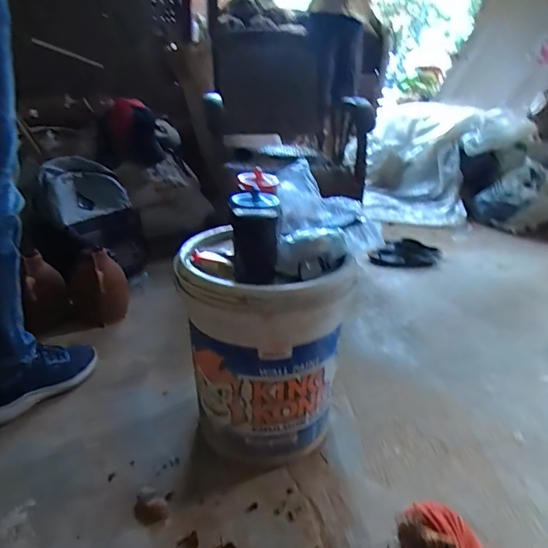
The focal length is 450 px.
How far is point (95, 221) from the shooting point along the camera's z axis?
136.4 centimetres

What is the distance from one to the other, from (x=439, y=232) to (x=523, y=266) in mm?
387

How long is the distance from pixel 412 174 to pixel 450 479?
1.753m

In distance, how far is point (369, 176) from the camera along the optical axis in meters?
2.363

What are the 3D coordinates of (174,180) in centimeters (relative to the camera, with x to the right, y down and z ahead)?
(-37.8, -35.8, 171.0)

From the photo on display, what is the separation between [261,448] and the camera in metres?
0.818

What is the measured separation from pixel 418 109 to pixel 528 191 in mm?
969

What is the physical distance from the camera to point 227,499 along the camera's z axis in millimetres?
749

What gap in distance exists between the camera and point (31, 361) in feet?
2.976

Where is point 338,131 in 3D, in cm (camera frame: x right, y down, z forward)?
(24.7, -54.9, 172.1)

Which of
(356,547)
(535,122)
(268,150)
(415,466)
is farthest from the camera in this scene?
(535,122)

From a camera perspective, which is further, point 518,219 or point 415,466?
point 518,219

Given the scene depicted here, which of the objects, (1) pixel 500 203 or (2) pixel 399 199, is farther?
(2) pixel 399 199

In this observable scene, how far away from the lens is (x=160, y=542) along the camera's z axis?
68.3 cm

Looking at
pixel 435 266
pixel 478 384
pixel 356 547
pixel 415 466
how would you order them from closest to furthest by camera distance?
pixel 356 547 < pixel 415 466 < pixel 478 384 < pixel 435 266

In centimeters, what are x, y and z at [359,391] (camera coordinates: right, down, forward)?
(19.1, 26.1, 99.9)

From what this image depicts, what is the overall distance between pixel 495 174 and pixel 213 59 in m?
1.374

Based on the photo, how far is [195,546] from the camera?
681 millimetres

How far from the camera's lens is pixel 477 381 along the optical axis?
1050 millimetres

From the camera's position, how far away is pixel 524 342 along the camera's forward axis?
1.195 meters

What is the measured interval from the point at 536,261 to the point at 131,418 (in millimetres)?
1545

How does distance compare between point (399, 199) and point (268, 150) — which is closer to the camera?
point (268, 150)

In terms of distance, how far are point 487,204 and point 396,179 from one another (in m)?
0.481
